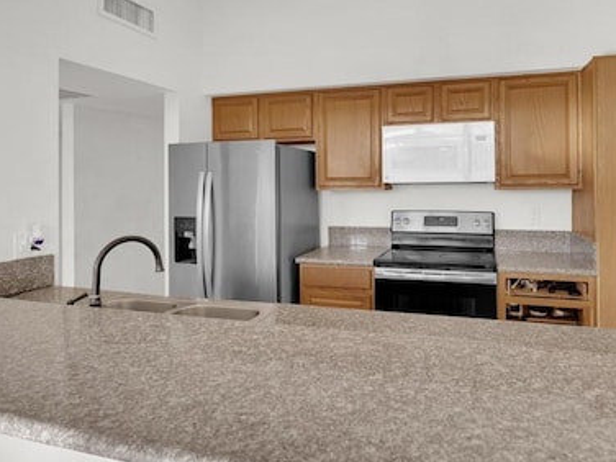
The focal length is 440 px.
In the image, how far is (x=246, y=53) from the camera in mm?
3566

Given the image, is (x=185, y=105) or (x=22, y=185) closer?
(x=22, y=185)

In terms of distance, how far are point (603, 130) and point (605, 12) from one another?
915 millimetres

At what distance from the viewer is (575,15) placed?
2.63 m

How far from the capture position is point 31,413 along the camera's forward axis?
2.25 feet

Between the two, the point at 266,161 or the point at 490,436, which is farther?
the point at 266,161

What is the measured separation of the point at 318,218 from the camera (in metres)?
3.73

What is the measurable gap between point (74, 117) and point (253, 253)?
206cm

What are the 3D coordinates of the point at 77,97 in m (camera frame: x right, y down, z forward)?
(-1.75, -1.05, 3.56)

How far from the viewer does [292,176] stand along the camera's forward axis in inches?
126

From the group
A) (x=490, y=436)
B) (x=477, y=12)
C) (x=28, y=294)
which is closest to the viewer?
(x=490, y=436)

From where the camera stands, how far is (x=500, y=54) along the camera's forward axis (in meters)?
2.83

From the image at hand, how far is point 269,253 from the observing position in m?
3.04

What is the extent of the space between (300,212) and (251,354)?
2533mm

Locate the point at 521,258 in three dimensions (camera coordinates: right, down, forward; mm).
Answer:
(1474, 180, 2903)

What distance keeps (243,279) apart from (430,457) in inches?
105

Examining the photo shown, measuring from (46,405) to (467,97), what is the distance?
299 centimetres

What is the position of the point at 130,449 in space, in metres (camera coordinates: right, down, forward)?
(-0.21, 0.26, 0.59)

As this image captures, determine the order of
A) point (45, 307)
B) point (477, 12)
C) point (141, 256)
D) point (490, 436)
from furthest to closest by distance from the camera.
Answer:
point (141, 256), point (477, 12), point (45, 307), point (490, 436)

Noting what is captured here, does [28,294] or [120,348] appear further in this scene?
[28,294]

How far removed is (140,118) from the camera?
4597 millimetres

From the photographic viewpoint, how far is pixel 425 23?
3036mm

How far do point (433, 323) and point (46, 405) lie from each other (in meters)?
0.99
